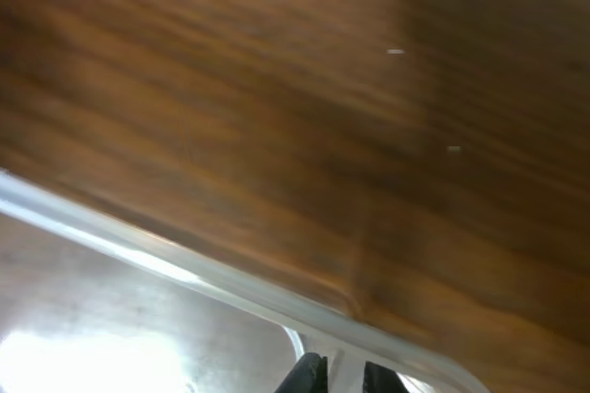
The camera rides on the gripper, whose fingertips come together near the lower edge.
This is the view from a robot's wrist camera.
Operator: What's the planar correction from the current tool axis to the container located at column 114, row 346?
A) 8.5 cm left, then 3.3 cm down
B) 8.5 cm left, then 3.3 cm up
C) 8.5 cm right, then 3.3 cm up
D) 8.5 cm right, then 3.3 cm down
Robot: A
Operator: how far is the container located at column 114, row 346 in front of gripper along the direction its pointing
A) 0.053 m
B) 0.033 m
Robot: A
